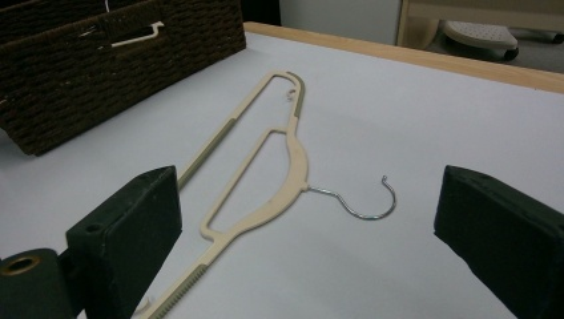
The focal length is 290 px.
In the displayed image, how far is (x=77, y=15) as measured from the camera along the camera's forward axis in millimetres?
540

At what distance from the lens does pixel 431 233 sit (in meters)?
0.222

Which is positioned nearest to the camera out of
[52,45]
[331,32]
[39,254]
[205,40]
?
[39,254]

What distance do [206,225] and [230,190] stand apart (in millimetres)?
42

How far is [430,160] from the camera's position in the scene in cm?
27.8

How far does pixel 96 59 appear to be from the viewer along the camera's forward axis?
1.197 ft

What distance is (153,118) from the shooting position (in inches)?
15.55

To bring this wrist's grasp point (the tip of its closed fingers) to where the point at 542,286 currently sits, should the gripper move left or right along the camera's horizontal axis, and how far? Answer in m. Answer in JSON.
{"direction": "right", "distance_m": 0.048}

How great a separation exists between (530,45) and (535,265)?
213.4 centimetres

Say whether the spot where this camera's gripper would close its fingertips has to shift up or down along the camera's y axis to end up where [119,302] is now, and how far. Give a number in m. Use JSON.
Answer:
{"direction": "down", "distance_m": 0.025}

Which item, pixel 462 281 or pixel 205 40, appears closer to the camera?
pixel 462 281

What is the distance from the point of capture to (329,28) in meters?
1.569

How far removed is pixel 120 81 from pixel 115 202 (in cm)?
39.0

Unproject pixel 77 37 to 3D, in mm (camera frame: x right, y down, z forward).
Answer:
(-243, -145, 342)

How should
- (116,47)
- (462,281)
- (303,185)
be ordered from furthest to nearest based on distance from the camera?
1. (116,47)
2. (303,185)
3. (462,281)

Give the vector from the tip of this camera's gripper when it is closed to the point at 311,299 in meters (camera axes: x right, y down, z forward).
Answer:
(0.012, 0.090, 0.085)

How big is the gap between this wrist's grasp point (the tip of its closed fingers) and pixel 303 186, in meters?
0.158

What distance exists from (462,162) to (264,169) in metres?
0.190

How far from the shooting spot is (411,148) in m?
0.292

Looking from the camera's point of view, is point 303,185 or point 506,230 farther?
point 303,185

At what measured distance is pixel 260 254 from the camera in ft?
0.745

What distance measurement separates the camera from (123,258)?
65 millimetres

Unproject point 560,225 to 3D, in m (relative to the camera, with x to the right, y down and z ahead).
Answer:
(0.059, 0.014, 0.061)

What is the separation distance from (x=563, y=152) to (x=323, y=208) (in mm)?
227

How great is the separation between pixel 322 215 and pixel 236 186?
90mm

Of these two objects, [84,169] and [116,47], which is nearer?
[84,169]

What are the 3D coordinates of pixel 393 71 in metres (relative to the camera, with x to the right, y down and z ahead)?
(0.159, -0.126, 0.410)
